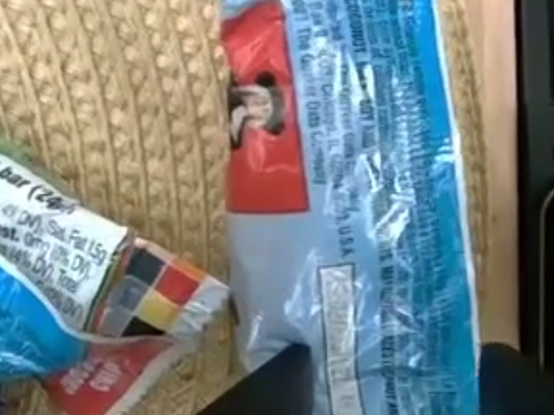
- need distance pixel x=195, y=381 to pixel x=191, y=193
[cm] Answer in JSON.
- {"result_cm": 3.0}
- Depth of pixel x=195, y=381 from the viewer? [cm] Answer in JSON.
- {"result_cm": 9.9}
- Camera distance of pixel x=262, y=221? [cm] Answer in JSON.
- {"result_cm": 9.4}
